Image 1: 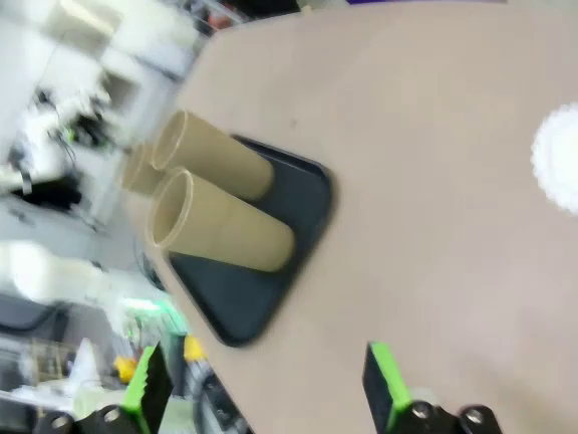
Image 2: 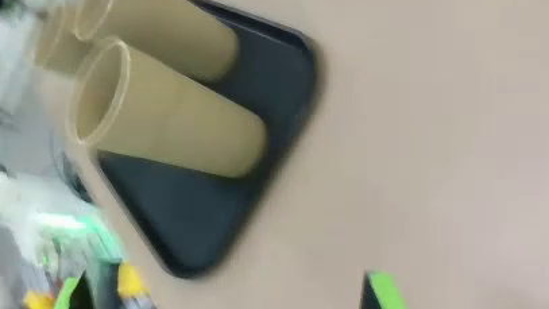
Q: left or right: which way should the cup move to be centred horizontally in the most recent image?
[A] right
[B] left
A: A
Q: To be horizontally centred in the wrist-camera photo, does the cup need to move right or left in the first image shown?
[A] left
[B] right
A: B
